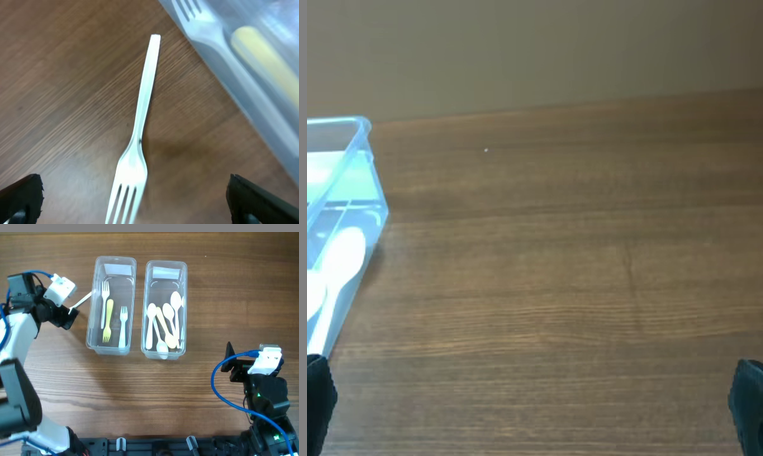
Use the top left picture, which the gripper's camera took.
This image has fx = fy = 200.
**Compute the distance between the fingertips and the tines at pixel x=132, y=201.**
Close to 8.6 centimetres.

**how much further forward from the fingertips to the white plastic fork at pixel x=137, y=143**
7.7 centimetres more.

